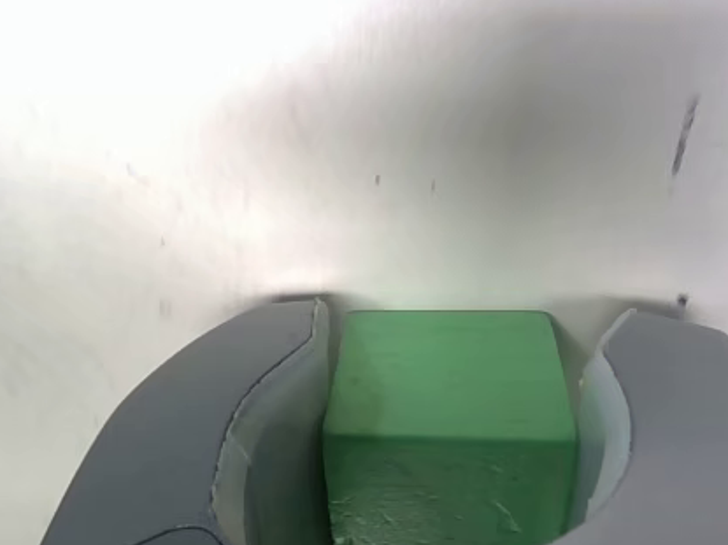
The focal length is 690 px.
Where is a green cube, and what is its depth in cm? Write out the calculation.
Pixel: (451, 440)
Opposite edges: (325, 447), (574, 434)
Apparent size = sqrt((574 - 325)**2 + (447 - 434)**2) = 249 px
Real size ~ 3.9 cm
Depth = focal length * real size / apparent size = 690 * 3.9 / 249 = 10.8 cm
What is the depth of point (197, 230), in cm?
13.6
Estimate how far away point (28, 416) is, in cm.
17.2
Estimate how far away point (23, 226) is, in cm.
14.0
